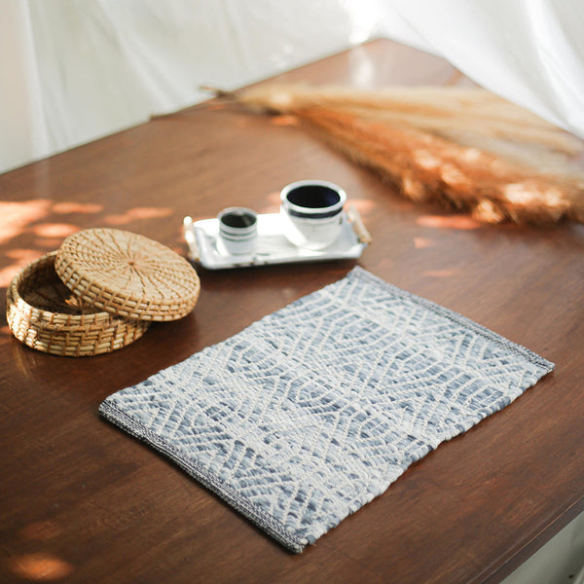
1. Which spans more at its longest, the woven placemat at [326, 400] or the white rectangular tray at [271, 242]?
the woven placemat
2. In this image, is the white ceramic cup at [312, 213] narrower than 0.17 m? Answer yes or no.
yes
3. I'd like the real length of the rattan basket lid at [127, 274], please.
0.17 m
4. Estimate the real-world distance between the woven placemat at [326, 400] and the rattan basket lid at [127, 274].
0.28 m
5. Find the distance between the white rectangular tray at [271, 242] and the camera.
1.66 m
